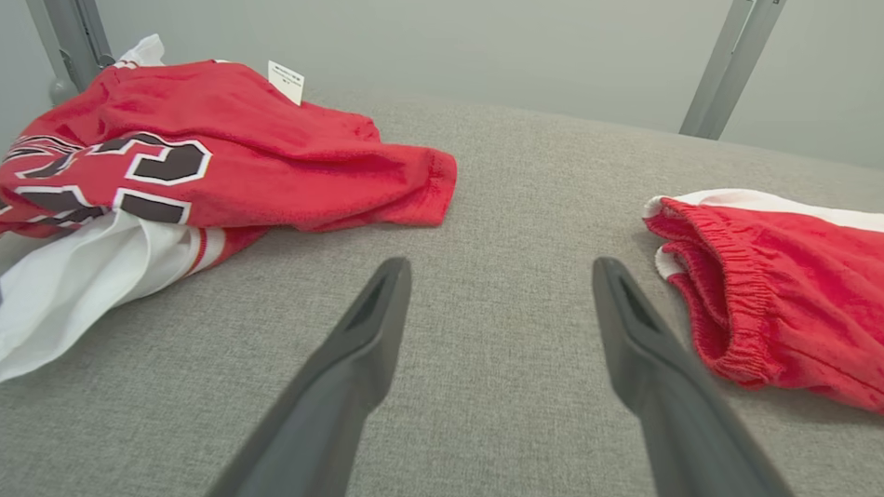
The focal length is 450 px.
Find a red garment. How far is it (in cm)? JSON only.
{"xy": [182, 146], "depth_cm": 22.5}
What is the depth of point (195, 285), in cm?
22.7
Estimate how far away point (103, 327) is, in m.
0.204
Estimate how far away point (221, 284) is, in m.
0.229
